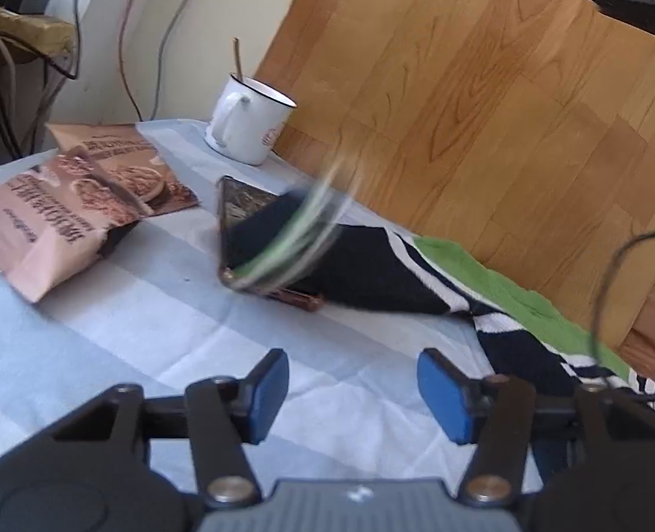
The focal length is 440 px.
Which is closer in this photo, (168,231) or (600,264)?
(168,231)

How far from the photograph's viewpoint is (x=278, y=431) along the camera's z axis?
0.196 m

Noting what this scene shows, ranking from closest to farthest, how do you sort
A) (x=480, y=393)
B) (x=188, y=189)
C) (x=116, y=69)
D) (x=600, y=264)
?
(x=480, y=393) → (x=188, y=189) → (x=116, y=69) → (x=600, y=264)

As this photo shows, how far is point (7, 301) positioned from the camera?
164mm

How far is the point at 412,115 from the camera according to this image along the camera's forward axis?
57.2 cm

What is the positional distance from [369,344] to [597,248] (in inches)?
21.01

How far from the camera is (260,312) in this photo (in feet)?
0.878

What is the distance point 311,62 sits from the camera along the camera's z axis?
0.550 metres

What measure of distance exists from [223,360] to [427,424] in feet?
0.425

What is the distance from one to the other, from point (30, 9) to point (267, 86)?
1.040ft

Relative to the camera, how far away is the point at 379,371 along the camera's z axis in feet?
0.909

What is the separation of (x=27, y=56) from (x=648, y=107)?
0.852 m

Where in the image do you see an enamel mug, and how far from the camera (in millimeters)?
(246, 122), 457 millimeters

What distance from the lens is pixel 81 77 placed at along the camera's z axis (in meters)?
0.456

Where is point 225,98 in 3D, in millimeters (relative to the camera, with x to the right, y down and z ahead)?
(-114, -182, 447)

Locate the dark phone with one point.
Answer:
(237,206)

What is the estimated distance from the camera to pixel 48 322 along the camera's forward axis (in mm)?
171

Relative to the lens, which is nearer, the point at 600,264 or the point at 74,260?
the point at 74,260

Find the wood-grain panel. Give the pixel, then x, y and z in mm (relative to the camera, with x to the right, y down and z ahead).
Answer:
[495, 89], at (231, -246, 544)

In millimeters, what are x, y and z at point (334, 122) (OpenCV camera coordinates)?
(8, -198, 583)
